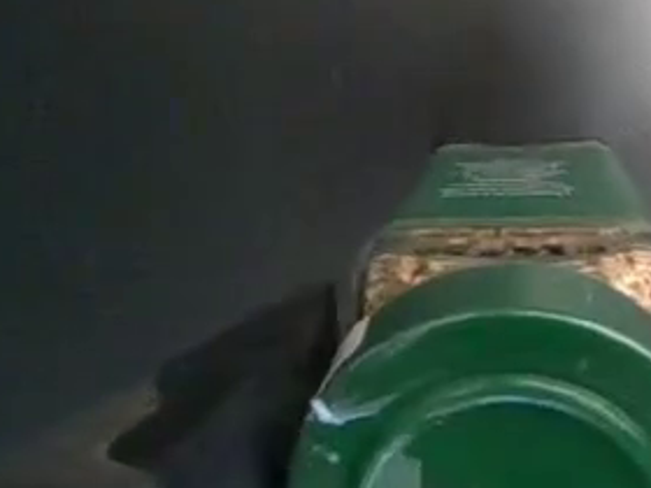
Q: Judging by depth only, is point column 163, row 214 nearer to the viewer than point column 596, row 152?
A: Nope
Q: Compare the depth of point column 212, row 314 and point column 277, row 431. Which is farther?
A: Point column 212, row 314
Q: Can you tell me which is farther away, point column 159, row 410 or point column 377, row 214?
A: Point column 377, row 214
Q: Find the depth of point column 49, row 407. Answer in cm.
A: 22.1 centimetres
